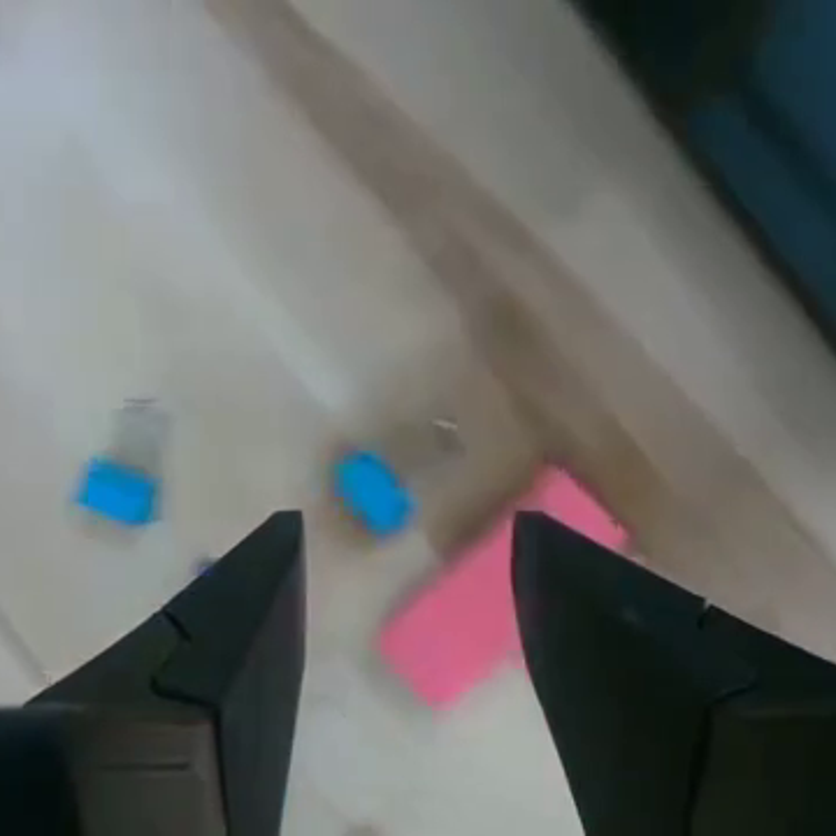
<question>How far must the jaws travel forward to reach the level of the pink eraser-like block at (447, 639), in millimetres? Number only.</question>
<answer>24</answer>
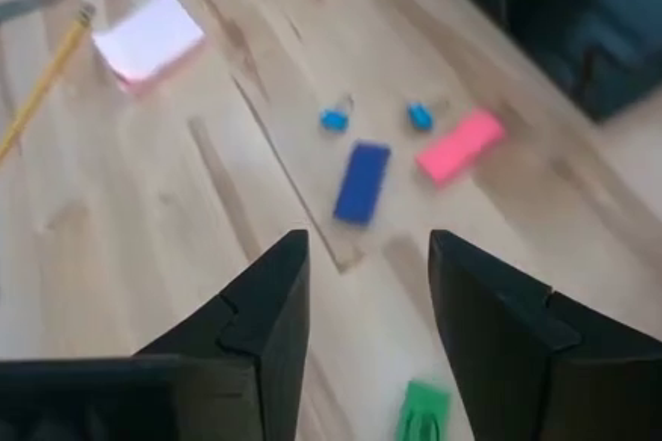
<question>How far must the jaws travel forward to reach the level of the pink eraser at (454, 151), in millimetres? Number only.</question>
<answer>158</answer>
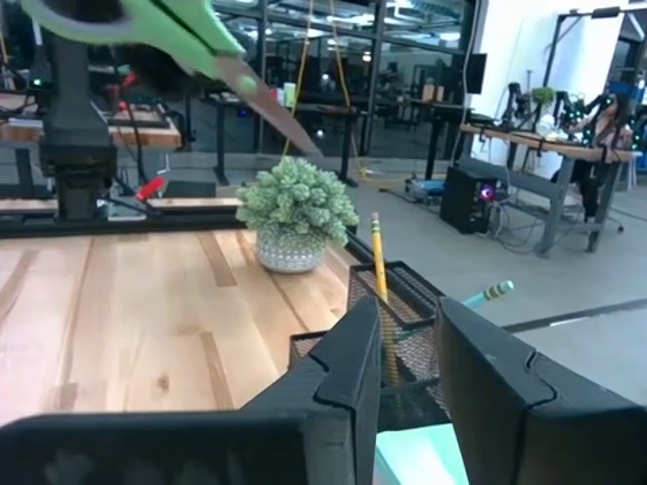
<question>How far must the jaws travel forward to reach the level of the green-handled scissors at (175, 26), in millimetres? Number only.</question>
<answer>145</answer>
